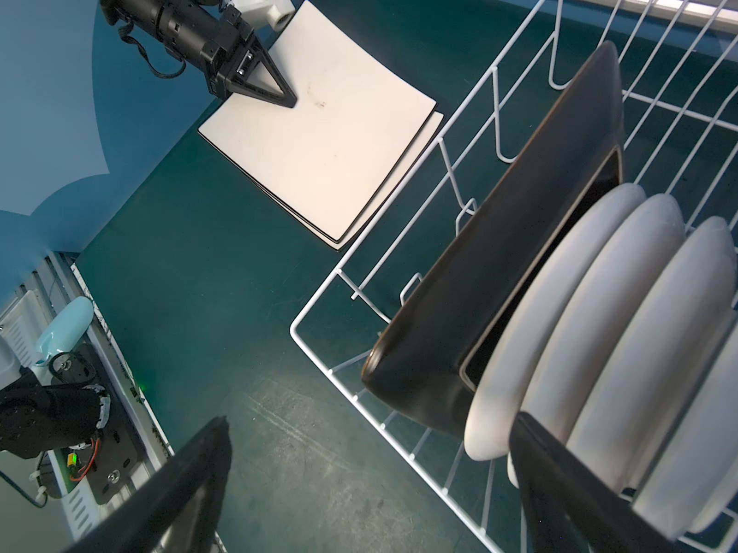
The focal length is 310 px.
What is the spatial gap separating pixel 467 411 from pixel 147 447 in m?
0.418

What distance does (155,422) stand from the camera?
403mm

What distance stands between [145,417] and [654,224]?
1.773ft

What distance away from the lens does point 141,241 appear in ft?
1.630

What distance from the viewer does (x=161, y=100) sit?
1.763 feet

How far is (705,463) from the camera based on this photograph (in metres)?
0.137

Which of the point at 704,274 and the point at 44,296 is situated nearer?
the point at 704,274

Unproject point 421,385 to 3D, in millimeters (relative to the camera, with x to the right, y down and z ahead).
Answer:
(24, 47, 150)

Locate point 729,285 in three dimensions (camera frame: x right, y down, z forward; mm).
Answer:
(159, 4, 141)

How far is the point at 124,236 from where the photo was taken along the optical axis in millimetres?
511

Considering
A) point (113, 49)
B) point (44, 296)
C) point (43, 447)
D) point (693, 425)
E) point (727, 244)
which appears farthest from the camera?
point (44, 296)

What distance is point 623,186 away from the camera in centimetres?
16.9

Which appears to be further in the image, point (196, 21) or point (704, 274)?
point (196, 21)

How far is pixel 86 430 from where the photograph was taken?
1.290 ft

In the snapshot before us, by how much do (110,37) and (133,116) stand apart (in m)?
0.113

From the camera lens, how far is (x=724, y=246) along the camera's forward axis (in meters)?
0.149

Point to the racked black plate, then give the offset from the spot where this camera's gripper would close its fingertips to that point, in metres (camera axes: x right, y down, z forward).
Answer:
[507,267], offset (0.067, -0.047, 0.048)

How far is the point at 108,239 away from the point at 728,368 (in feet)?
2.346
